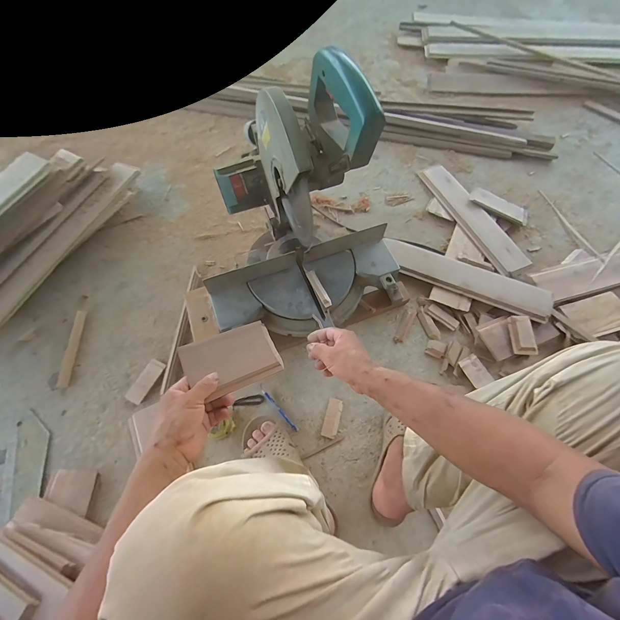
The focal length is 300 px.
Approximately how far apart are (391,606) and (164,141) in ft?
4.313

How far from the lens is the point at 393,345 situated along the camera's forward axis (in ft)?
2.513

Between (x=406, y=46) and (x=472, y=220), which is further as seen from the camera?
(x=406, y=46)

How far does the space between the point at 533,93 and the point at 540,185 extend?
0.476 meters

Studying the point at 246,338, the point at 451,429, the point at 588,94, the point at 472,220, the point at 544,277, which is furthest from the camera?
the point at 588,94

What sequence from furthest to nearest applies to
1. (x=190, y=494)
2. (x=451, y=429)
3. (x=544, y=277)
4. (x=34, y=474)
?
1. (x=544, y=277)
2. (x=34, y=474)
3. (x=451, y=429)
4. (x=190, y=494)

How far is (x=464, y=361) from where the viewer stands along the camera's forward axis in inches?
28.97

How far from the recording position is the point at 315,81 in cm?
47.6

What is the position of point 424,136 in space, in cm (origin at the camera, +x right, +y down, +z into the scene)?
(41.1, -61.9, 107.7)

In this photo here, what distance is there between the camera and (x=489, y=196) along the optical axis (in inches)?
36.44

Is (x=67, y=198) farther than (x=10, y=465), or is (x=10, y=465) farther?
(x=67, y=198)

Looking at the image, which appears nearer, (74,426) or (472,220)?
(74,426)

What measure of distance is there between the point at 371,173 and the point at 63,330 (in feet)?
3.309

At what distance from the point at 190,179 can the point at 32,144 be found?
1.991ft

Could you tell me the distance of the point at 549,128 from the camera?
112.5 cm

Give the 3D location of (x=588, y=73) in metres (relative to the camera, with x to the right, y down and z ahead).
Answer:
(1.125, -0.956, 1.218)

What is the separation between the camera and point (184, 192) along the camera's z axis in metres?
0.962

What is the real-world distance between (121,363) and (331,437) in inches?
20.95

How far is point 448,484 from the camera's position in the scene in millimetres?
503

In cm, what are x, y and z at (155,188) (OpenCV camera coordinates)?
(-49.7, -38.9, 96.7)

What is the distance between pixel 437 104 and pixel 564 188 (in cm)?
54.5

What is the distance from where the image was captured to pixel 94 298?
2.635 ft

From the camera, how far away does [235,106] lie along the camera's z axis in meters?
1.113
